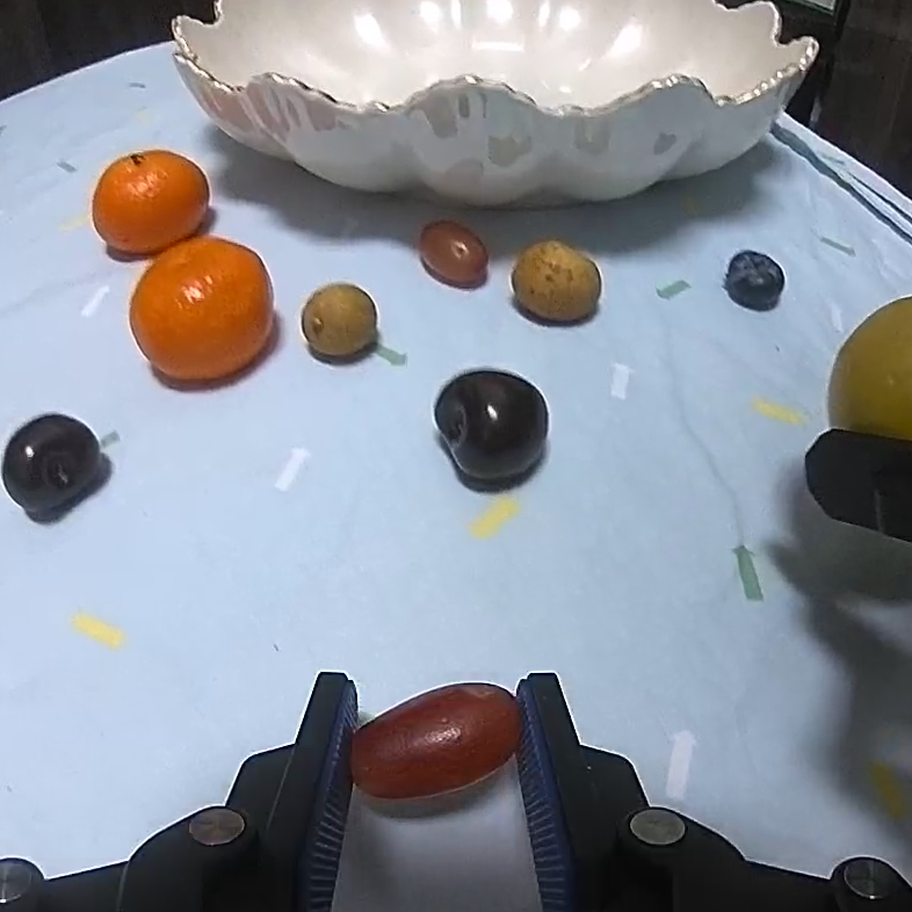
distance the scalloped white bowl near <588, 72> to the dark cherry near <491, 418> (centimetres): 28.5
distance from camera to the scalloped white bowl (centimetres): 33.1
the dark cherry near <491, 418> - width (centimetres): 2.7
